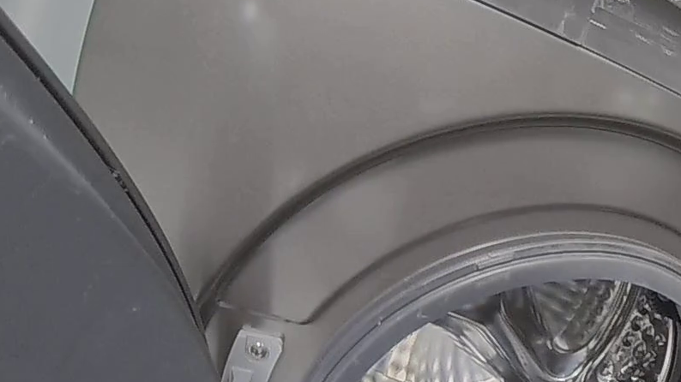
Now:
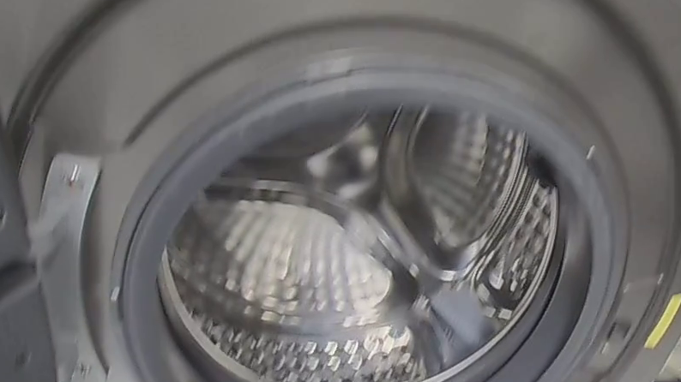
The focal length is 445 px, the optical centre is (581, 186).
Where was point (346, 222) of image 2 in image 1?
[463, 334]
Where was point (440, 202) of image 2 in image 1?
[548, 307]
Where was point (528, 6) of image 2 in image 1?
[660, 180]
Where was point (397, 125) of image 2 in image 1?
hidden
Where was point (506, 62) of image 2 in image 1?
[642, 231]
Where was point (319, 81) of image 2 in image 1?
[485, 269]
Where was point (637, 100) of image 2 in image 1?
out of view
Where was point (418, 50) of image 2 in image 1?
[568, 232]
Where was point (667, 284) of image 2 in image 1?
out of view
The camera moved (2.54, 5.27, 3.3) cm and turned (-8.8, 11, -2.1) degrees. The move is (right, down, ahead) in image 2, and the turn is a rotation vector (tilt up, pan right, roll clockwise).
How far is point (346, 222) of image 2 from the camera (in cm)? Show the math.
Match in image 1: (463, 334)
Lens distortion: too large to triangulate
Depth ≈ 50.1 cm
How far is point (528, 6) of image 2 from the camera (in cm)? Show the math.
Match in image 1: (660, 180)
Lens distortion: too large to triangulate
Depth ≈ 22.5 cm
